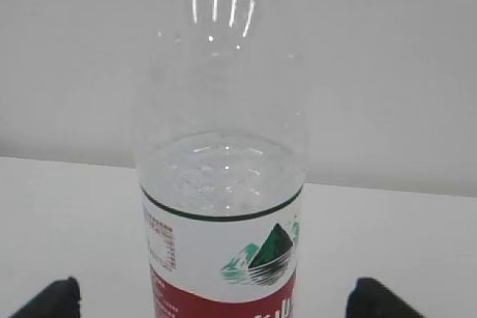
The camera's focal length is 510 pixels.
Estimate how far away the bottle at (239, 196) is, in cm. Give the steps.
True size ≈ 5.7 cm
Opposite edges: (143, 196), (300, 196)
Size in the image = 300 − 143 = 157 px
Depth = focal length × true size ÷ size in the image = 510 × 5.7 ÷ 157 = 18.5 cm
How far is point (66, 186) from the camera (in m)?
0.425
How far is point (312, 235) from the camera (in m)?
0.361
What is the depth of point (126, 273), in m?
0.333
